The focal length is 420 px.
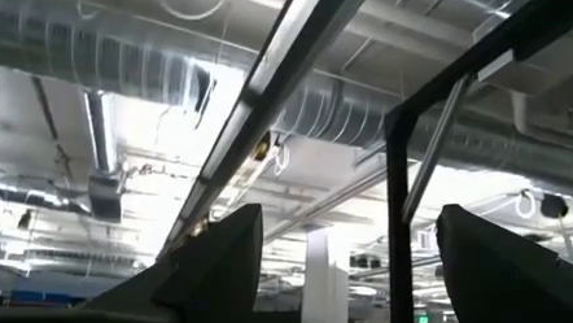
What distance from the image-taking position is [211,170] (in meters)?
2.716

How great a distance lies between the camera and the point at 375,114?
9.167 ft

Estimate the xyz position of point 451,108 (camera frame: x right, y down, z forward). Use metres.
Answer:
(0.300, -0.096, 0.739)

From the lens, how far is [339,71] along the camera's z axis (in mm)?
2857

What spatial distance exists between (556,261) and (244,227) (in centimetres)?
5.9

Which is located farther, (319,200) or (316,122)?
(319,200)

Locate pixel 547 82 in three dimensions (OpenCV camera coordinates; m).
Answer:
(1.277, -0.386, 1.944)

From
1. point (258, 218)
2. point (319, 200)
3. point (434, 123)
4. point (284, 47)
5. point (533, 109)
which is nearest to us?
point (258, 218)

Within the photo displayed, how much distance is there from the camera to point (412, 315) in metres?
0.775

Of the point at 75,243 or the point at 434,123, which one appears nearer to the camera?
the point at 434,123

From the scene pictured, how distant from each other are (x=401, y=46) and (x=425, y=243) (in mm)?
3909

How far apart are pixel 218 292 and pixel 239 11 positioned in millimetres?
2486

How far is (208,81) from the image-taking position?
8.383 ft

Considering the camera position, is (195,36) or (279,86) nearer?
(279,86)

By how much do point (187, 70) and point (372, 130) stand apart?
49.84 inches

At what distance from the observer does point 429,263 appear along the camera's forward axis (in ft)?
17.672

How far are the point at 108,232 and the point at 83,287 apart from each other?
0.750 meters

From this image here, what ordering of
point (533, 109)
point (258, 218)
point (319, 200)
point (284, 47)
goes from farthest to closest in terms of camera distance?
point (319, 200) > point (533, 109) > point (284, 47) > point (258, 218)

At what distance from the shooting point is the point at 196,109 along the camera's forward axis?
8.885 feet

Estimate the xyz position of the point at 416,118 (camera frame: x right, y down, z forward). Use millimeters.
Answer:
(273, -89, 857)

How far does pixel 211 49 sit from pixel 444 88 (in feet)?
6.339

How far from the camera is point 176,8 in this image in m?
2.384

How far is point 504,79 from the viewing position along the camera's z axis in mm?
1954
